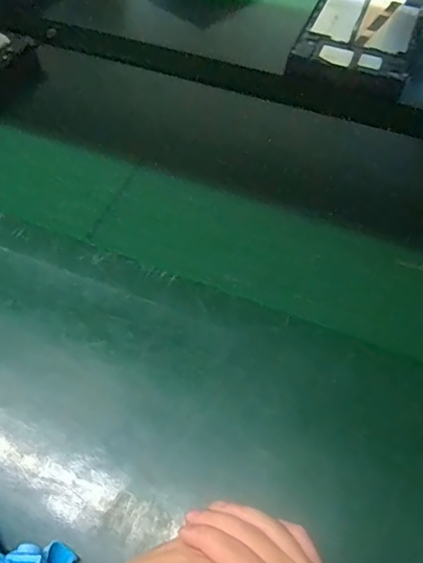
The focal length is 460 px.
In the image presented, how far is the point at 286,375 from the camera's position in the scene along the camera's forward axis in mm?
387

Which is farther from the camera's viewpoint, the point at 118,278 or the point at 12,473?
the point at 118,278

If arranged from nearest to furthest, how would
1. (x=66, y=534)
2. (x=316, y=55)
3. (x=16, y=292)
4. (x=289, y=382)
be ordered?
(x=66, y=534)
(x=289, y=382)
(x=16, y=292)
(x=316, y=55)

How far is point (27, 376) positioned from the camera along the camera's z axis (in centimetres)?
38.6

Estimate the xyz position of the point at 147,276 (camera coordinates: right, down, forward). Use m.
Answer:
(-0.062, -0.005, 0.442)

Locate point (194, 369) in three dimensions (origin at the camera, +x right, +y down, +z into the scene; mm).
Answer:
(-15, 75, 392)

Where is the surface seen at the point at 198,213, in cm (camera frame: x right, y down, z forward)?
(-1.5, -7.4, 49.8)

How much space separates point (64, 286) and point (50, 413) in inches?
4.74

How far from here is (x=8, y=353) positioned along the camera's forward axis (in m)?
0.397

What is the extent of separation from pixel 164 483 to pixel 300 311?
187 mm

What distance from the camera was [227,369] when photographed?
1.285 feet

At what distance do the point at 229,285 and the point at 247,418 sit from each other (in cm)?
12.9

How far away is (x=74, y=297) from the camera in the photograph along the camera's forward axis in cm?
42.6

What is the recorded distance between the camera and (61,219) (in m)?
0.479

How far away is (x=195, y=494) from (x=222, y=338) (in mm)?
129

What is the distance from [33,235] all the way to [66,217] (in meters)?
0.039

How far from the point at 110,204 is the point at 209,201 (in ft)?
0.358

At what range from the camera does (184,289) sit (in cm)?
43.5

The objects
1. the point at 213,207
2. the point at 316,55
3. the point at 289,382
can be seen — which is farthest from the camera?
the point at 316,55

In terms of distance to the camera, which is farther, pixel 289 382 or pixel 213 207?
pixel 213 207

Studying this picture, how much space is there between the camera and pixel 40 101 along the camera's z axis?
2.094ft

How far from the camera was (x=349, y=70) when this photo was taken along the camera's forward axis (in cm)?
60.4

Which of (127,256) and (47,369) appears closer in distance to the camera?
(47,369)
